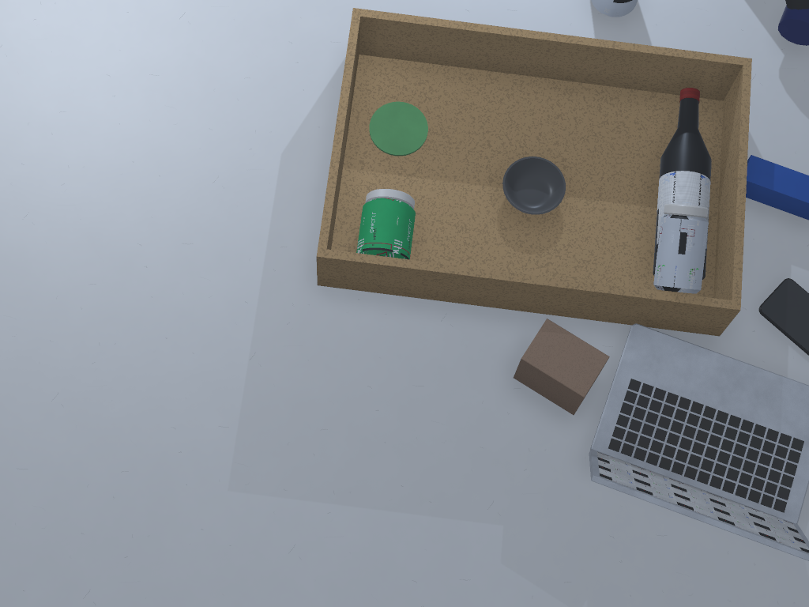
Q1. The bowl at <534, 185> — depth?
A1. The depth is 7.4 feet.

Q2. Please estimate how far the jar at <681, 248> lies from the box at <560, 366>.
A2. Best guess: 0.8 feet.

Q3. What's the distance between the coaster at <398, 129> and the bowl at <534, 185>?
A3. Around 0.7 feet.

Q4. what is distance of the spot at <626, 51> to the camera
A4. Roughly 7.3 feet.

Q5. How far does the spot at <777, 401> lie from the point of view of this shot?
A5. Approximately 7.1 feet.

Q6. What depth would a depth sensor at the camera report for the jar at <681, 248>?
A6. 6.8 feet from the camera.

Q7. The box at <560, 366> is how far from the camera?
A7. It's roughly 6.8 feet from the lens.

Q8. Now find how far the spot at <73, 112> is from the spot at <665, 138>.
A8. It's about 3.0 feet.

